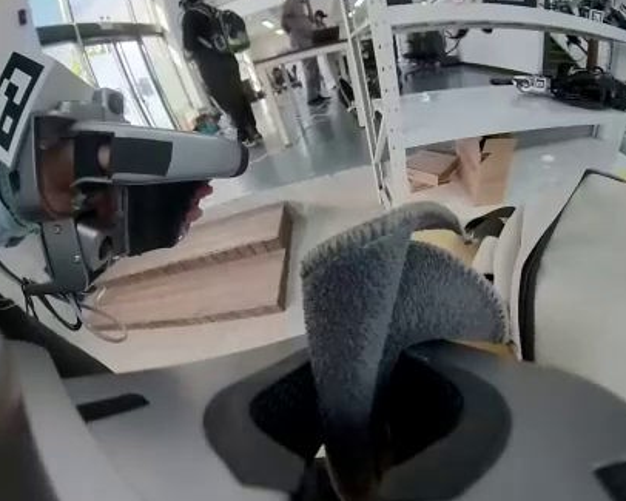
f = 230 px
**Of the surface at (173,136) and the cloth at (387,312), is the latter farther from the camera? Write 1 for yes and 0 for no.**
0

**Of the surface at (376,309) and the surface at (316,137), is the latter farther from the camera? Write 1 for yes and 0 for no.**
1

**Of the surface at (393,350) and the surface at (255,178), is the latter farther from the camera? Write 1 for yes and 0 for no.**
1

**In this picture, how far from the camera is the surface at (392,235), in centimeters? Digits only.**
6.5

**How far apart, point to point, are the surface at (376,309) and the cloth at (387,312), in centimeters? Digits only.**
0.4

**The surface at (569,319) is how far from the camera, in centimeters? Digits only.**
7.0

